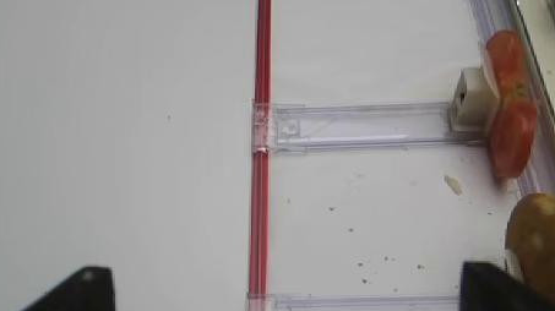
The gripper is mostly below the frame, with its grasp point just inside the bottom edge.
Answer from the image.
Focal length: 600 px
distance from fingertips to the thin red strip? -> ~248 mm
